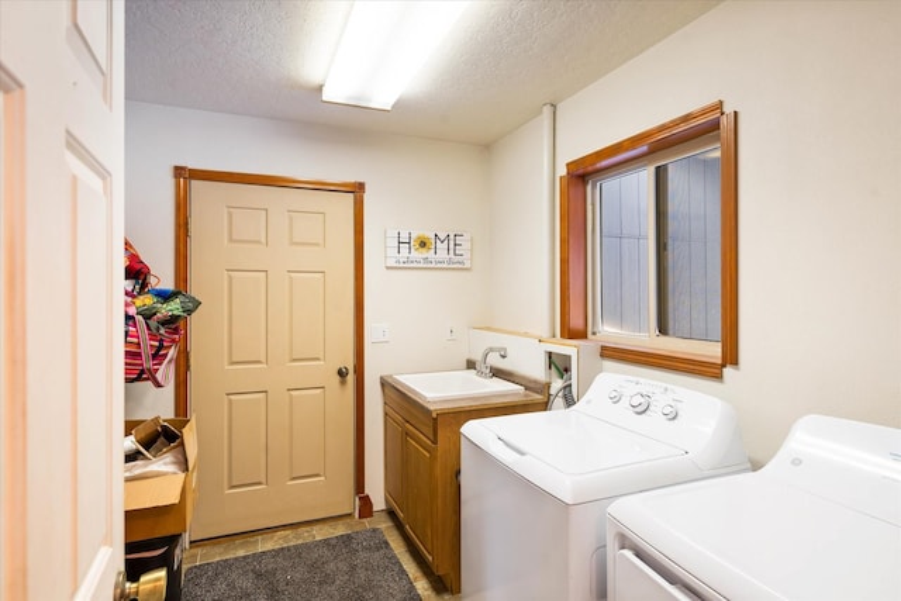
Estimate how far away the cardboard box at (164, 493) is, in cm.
135.2
